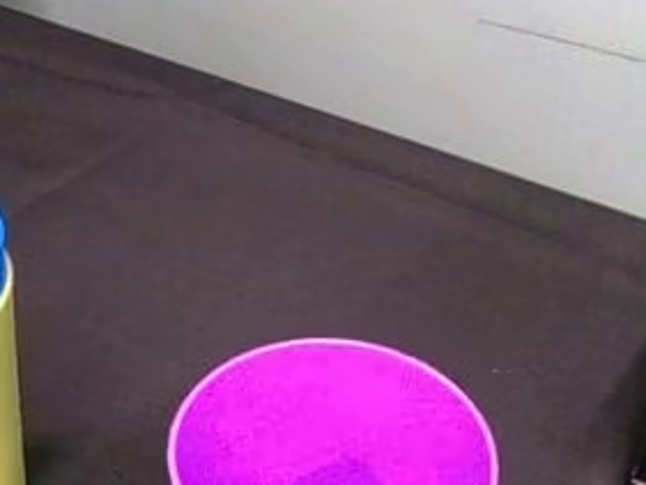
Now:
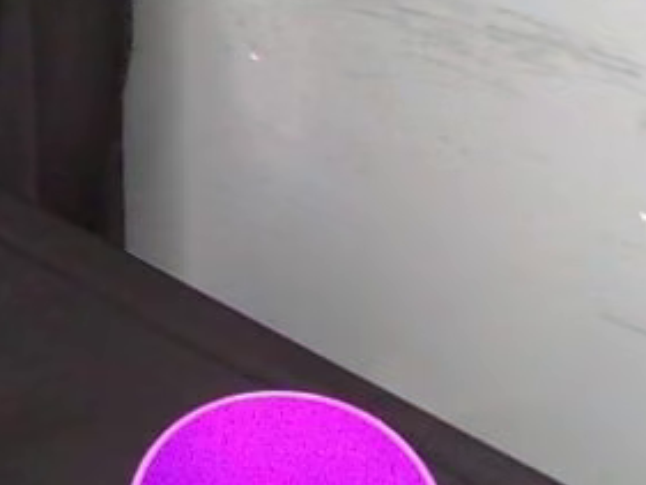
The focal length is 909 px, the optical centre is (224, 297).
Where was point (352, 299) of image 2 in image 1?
[227, 55]
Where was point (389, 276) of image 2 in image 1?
[261, 21]
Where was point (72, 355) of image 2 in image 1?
out of view
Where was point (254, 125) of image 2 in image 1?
out of view
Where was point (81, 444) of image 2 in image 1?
out of view
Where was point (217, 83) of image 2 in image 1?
out of view
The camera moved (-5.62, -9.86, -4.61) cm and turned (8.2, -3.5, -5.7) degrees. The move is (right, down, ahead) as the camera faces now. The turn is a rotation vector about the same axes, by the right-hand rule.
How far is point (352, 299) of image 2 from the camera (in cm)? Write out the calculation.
In image 1: (227, 55)
Lens distortion: small
Corrected for the turn = (227, 55) rotated by (-8.2, 3.5, 5.7) degrees = (299, 194)
Shift in y = 194 - 299 = -105 px
Pixels from centre = 194 - 297 = -103 px
Depth = (focal length * move down - pixels from centre * move ahead) / shift = (909 * (-9.86) - (-103) * (-4.61)) / (-105) = (-8962.74 - 474.83) / (-105) = -9437.57 / (-105) = 89.9 cm
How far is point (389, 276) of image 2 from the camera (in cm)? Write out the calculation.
In image 1: (261, 21)
Lens distortion: small
Corrected for the turn = (261, 21) rotated by (-8.2, 3.5, 5.7) degrees = (335, 164)
Shift in y = 164 - 276 = -112 px
Pixels from centre = 164 - 297 = -133 px
Depth = (focal length * move down - pixels from centre * move ahead) / shift = (909 * (-9.86) - (-133) * (-4.61)) / (-112) = (-8962.74 - 613.13) / (-112) = -9575.87 / (-112) = 85.5 cm
